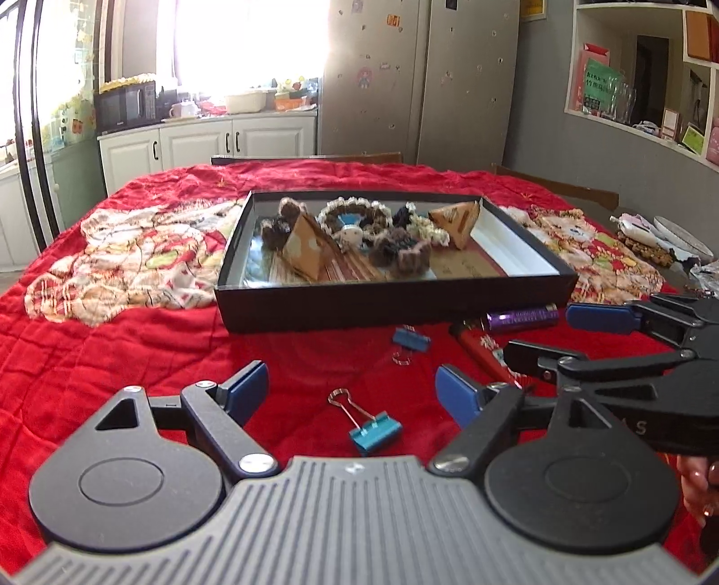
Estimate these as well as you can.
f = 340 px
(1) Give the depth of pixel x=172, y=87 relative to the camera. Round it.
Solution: Depth: 158cm.
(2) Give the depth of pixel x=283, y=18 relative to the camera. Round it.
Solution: Depth: 162cm.
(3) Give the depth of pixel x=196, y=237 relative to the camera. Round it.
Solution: Depth: 37cm.
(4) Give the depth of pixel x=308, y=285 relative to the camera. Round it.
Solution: Depth: 23cm.
